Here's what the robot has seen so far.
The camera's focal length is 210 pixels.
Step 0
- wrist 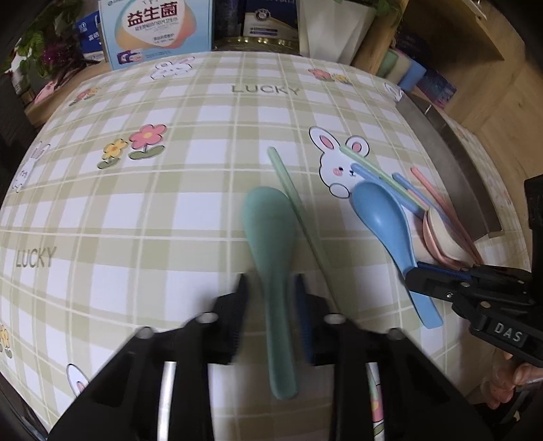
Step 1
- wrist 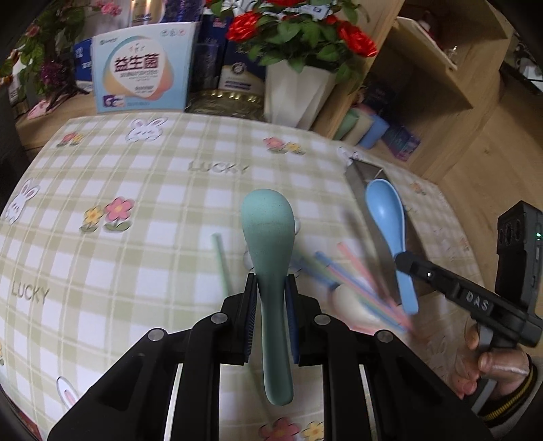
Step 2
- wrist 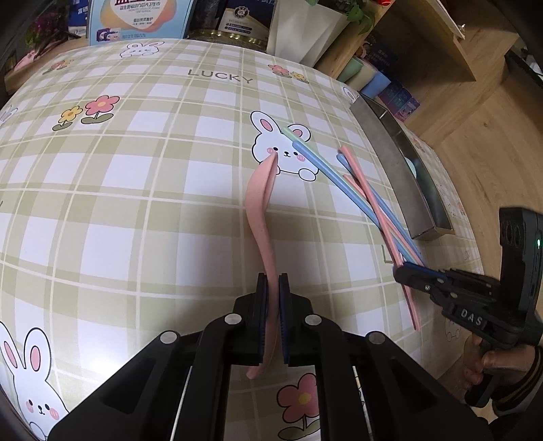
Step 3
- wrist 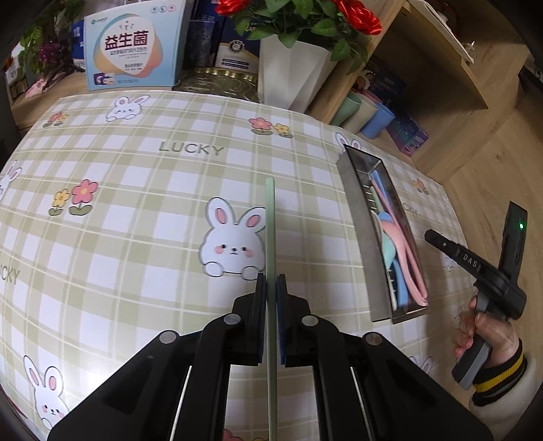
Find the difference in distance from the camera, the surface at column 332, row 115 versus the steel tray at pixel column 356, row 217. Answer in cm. approx. 11 cm
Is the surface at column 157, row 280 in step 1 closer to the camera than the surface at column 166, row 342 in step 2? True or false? false
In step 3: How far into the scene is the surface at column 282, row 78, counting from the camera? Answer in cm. approx. 34 cm
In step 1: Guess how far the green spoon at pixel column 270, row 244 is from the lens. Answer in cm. approx. 12 cm
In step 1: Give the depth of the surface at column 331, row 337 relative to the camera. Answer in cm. approx. 7 cm
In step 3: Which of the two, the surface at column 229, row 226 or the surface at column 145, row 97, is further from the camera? the surface at column 145, row 97
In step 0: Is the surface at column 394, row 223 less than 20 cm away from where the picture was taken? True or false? true
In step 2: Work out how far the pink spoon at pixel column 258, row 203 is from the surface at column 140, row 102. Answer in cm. approx. 17 cm
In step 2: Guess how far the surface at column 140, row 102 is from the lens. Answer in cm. approx. 16 cm
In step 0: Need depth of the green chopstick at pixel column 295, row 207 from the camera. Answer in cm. approx. 16 cm
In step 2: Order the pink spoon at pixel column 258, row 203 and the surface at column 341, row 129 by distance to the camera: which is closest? the pink spoon at pixel column 258, row 203
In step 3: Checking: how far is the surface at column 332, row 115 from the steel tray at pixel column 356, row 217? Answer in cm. approx. 25 cm
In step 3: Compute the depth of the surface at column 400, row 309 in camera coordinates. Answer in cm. approx. 23 cm
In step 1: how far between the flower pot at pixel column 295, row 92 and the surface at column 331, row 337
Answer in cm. approx. 45 cm
